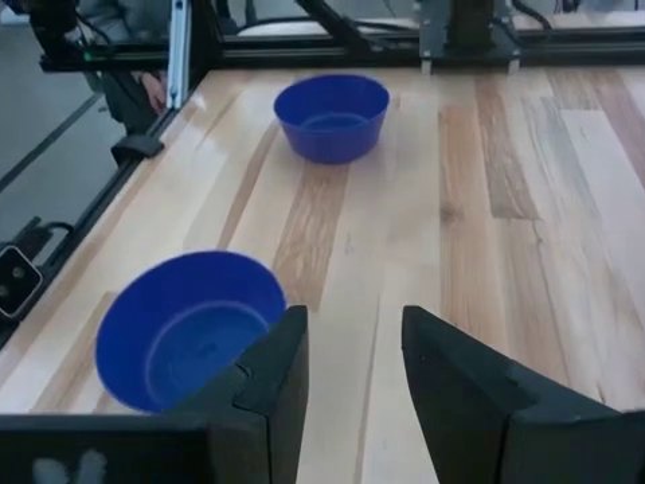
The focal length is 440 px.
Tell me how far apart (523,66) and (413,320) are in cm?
55.9

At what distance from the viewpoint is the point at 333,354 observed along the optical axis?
29.0 centimetres

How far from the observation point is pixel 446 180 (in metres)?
0.408

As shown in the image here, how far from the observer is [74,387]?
0.941 feet

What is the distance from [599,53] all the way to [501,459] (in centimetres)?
62.0

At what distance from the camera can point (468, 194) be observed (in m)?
0.392

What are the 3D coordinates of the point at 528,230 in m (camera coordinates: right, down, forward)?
(0.167, -0.009, 0.356)

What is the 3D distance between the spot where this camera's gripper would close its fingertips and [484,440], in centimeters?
4.8

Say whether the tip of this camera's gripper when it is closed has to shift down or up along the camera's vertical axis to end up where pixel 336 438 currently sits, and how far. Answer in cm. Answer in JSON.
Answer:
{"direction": "down", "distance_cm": 9.5}

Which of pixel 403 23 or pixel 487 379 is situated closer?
pixel 487 379

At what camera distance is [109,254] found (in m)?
0.373

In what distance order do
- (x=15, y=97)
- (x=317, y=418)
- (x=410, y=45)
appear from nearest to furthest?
(x=317, y=418), (x=410, y=45), (x=15, y=97)

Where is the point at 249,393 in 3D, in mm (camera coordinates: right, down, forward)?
(-11, 22, 64)

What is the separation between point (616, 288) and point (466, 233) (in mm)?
110

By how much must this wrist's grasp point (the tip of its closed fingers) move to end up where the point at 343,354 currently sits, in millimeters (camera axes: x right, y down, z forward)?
(5, 55, 180)

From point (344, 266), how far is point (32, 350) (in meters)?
0.238

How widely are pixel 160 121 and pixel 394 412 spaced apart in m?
0.437

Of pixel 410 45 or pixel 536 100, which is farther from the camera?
pixel 410 45

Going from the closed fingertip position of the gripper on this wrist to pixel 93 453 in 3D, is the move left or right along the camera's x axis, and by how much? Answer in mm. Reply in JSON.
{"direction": "left", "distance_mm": 27}

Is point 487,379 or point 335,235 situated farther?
point 335,235

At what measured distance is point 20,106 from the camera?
2.470m

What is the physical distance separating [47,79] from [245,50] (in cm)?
275.0

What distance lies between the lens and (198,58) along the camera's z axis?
59.4 cm

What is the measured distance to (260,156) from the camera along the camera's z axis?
45.9cm

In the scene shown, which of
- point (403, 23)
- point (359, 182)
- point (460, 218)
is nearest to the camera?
point (460, 218)

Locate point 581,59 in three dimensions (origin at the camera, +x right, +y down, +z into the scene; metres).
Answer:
(0.316, -0.223, 0.536)

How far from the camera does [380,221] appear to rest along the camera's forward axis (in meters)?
0.377
